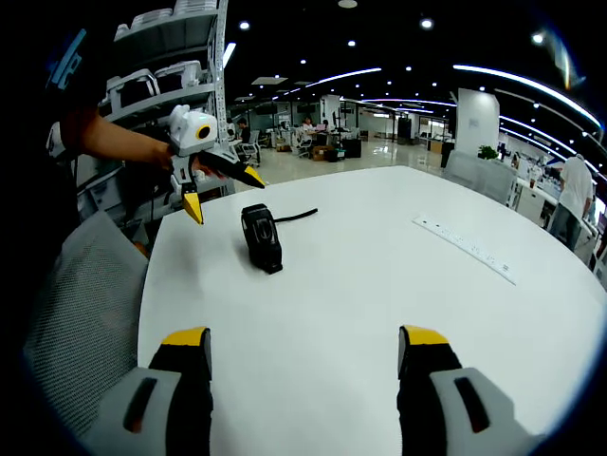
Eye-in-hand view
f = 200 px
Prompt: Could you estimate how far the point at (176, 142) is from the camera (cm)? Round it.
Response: That's 24 cm.

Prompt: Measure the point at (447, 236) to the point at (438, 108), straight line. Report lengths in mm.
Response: About 6902 mm.

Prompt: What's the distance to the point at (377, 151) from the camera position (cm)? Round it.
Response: Close to 498 cm.

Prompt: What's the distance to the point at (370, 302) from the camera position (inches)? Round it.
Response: I'd estimate 10 in.

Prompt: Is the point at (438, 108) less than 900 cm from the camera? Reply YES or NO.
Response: YES

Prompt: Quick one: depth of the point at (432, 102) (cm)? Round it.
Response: The point at (432, 102) sits about 438 cm away.

